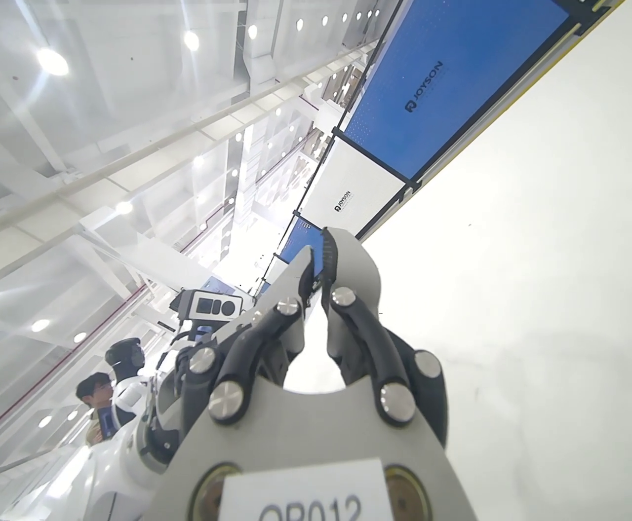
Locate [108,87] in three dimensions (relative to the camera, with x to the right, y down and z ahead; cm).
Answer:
(-275.6, -194.6, 270.4)

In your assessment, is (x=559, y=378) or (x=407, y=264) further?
(x=407, y=264)

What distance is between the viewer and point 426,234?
33.5 centimetres

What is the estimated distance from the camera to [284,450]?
5.2 centimetres

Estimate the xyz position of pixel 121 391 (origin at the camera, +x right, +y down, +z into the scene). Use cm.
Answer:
(-107.0, 75.2, 111.9)

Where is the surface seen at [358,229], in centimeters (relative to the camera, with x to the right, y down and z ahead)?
(30.9, -17.0, 255.2)

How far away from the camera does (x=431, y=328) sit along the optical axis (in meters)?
0.219

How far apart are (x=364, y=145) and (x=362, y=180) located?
0.335 meters

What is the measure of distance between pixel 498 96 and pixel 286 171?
5040 mm

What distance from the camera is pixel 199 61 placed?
11.120 feet

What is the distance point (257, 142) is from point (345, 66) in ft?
9.809

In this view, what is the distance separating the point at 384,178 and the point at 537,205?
2.026m

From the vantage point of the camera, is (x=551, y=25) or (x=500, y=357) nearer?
(x=500, y=357)

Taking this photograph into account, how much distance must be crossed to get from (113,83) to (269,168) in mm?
3200

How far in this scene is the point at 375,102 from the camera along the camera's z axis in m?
1.759

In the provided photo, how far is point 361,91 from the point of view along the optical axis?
174.9cm

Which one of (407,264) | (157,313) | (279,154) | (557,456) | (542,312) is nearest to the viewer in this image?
(557,456)

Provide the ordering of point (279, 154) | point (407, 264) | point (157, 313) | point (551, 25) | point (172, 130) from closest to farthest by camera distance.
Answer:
point (407, 264) < point (551, 25) < point (172, 130) < point (157, 313) < point (279, 154)

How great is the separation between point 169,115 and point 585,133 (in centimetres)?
469.7

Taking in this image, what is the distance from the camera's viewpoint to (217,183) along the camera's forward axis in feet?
15.434

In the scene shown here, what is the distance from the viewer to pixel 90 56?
243.7cm

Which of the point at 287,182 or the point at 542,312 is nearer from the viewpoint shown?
the point at 542,312

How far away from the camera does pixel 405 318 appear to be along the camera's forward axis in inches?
10.42
